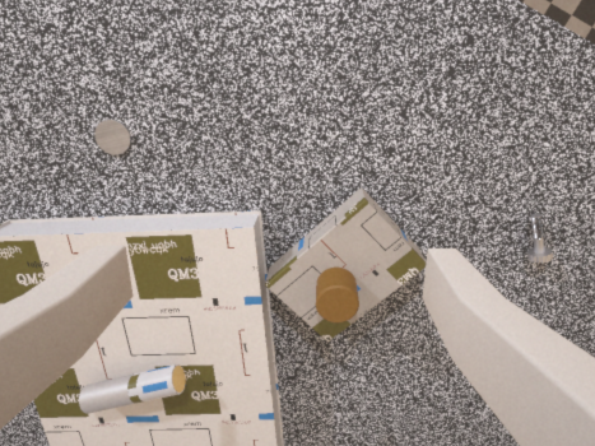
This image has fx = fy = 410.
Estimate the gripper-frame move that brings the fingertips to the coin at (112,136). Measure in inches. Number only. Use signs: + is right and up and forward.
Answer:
[-4.4, +0.7, +5.8]
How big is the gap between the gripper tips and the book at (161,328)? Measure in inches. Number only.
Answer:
7.2
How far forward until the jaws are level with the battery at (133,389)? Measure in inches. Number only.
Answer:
4.3
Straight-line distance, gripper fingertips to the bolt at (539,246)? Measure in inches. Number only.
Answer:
8.3
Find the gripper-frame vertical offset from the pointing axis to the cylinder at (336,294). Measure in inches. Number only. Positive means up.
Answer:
-2.5
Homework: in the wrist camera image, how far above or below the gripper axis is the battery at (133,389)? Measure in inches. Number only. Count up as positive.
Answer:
-5.4
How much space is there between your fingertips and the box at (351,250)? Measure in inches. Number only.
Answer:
5.3
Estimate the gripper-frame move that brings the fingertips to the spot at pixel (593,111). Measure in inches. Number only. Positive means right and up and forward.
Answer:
[+6.8, +1.3, +5.6]
